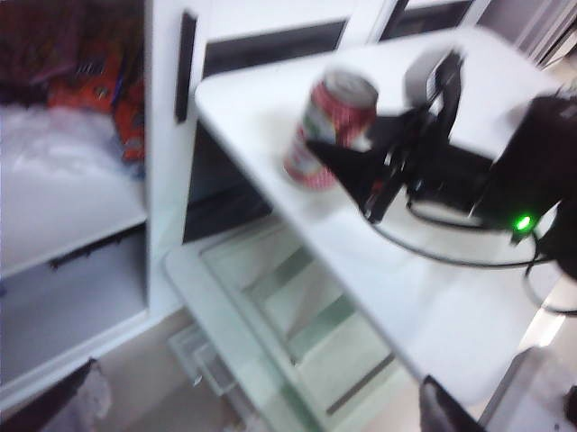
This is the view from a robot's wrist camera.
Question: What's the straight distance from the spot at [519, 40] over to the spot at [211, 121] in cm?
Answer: About 77.5 cm

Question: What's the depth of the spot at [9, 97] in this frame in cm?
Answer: About 72.8 cm

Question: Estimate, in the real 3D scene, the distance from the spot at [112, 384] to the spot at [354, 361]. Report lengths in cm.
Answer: About 60.4 cm

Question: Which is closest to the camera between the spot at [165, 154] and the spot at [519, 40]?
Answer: The spot at [165, 154]

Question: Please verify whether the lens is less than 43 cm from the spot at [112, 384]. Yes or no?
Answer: No

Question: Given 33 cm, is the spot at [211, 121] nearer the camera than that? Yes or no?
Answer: No

